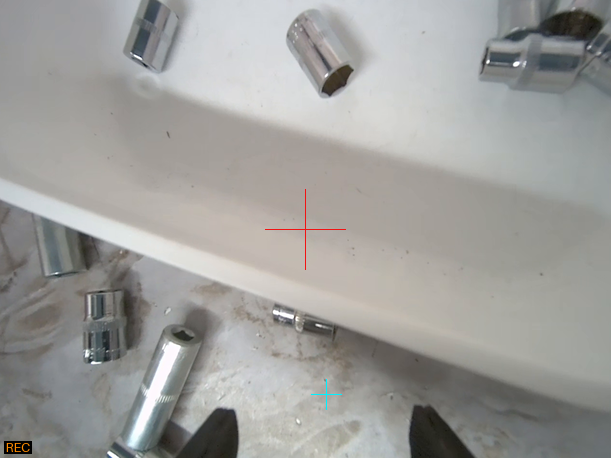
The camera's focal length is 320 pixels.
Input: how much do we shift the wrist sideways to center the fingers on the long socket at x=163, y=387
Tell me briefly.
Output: Estimate: 0.070 m left.
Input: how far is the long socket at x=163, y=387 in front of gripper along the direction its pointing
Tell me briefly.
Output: That'd be 0.034 m.
